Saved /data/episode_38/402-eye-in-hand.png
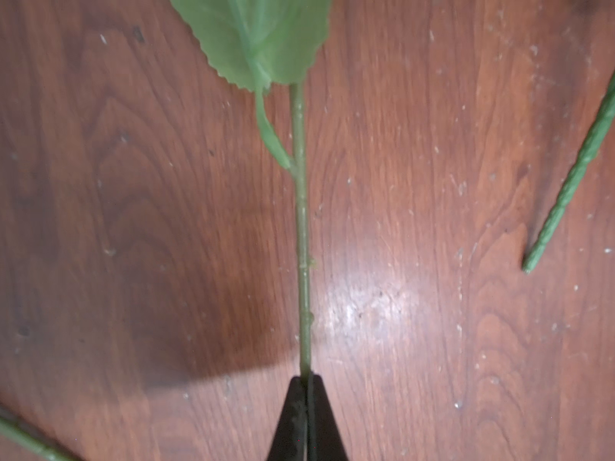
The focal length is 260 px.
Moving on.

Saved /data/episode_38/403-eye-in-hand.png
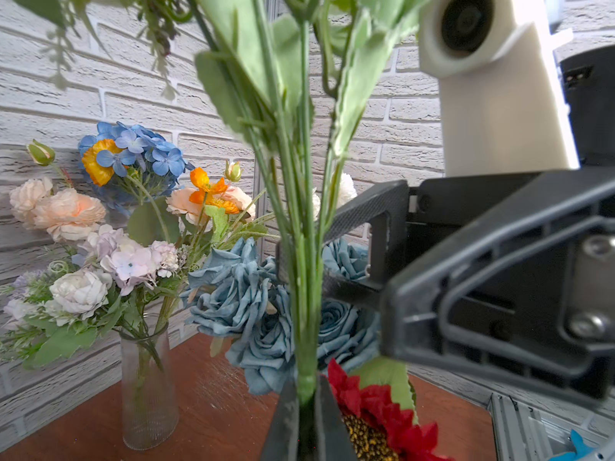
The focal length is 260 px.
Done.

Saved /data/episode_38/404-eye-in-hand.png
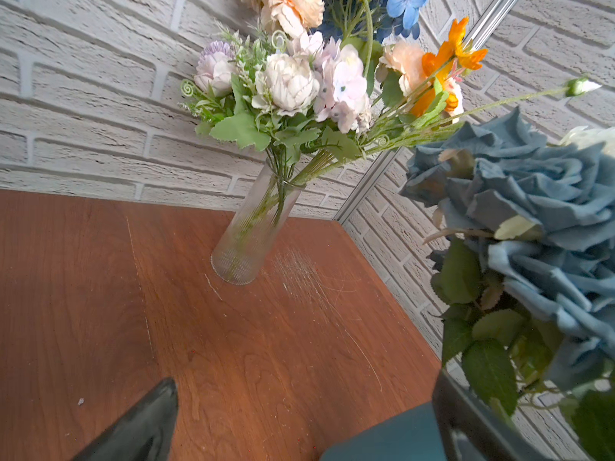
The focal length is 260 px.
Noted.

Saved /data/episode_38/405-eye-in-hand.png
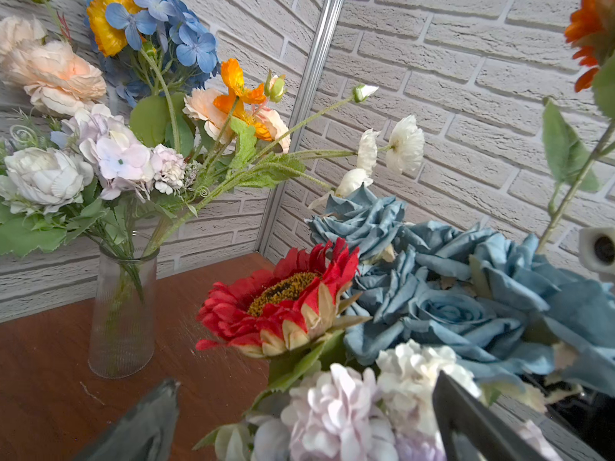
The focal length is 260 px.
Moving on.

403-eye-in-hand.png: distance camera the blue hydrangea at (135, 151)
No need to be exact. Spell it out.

Thirty-nine centimetres

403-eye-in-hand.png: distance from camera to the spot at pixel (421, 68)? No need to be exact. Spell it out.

Twelve centimetres

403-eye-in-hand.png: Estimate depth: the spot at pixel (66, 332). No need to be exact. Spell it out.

Thirty centimetres

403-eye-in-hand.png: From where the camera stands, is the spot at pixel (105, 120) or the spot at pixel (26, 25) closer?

The spot at pixel (26, 25)

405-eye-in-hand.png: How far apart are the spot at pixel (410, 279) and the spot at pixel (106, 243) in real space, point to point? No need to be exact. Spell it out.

Thirty-four centimetres

